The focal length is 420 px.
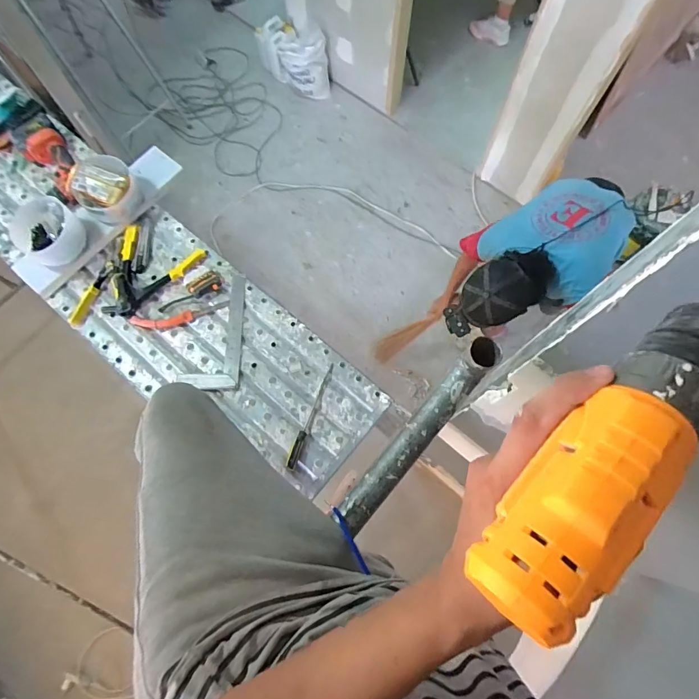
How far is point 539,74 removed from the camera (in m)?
1.989

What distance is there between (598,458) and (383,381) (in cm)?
204.7

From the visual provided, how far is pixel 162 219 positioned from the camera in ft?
3.641

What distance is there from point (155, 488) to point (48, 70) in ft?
6.530

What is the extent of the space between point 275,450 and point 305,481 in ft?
0.324

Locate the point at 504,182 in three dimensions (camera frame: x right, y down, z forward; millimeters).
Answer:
(900, -971, 2510)

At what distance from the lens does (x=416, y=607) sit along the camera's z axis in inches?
10.01

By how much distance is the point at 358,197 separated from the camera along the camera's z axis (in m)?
2.679

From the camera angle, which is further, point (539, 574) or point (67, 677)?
point (67, 677)

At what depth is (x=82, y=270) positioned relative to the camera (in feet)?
3.494

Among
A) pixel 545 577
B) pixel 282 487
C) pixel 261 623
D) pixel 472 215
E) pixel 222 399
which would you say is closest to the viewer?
pixel 545 577

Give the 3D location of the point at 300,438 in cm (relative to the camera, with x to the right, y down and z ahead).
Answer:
(-11.1, 19.8, 93.8)

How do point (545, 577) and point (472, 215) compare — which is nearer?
point (545, 577)

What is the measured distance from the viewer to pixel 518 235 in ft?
4.263

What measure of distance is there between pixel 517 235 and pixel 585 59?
44.11 inches

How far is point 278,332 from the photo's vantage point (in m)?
1.035

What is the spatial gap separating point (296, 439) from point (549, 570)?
2.619ft

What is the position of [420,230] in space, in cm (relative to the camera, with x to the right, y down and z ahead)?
(42.4, -71.9, 258.9)

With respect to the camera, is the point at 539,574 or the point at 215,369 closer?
the point at 539,574

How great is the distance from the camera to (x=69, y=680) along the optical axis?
179.5cm

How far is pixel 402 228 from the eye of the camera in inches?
102.14

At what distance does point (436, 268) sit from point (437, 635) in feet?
7.415

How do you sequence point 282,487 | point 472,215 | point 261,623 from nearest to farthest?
point 261,623, point 282,487, point 472,215
